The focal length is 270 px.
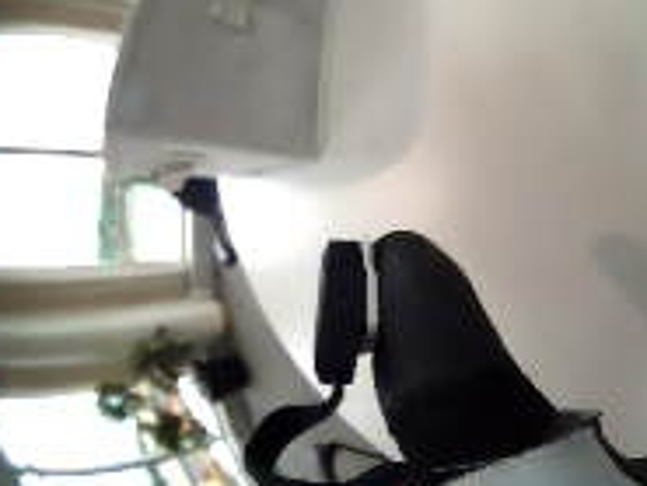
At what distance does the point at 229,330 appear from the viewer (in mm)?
2357

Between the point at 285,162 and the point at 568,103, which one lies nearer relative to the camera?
the point at 568,103

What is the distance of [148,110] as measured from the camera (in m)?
0.14

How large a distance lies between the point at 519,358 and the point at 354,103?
22.2 cm

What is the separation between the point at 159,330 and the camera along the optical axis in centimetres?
198.0

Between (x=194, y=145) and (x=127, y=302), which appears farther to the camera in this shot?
(x=127, y=302)

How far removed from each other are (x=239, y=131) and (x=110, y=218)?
105.47 inches

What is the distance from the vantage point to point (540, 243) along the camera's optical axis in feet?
0.41

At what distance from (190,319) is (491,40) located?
2.52 m

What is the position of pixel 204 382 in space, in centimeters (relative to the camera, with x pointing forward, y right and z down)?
(188.4, -87.3, 108.0)

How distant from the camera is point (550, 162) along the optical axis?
4.38 inches

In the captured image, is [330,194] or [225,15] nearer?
[225,15]

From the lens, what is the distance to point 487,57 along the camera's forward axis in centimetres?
12.1

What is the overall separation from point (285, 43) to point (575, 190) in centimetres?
24.1

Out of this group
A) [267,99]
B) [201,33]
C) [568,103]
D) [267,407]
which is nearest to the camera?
[568,103]

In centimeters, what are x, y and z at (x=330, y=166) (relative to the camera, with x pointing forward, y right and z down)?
(23.4, 0.6, -6.8)

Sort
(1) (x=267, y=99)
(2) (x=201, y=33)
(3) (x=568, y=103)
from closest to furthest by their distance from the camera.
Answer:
(3) (x=568, y=103) → (2) (x=201, y=33) → (1) (x=267, y=99)

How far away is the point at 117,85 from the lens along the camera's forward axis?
0.13 metres

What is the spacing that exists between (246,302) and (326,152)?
1965mm

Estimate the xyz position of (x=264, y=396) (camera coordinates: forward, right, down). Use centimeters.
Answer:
(202.2, -46.2, 122.2)

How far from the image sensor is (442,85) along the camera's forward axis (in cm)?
14.7

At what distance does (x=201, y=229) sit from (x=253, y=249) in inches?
92.51

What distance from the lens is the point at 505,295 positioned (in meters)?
0.14
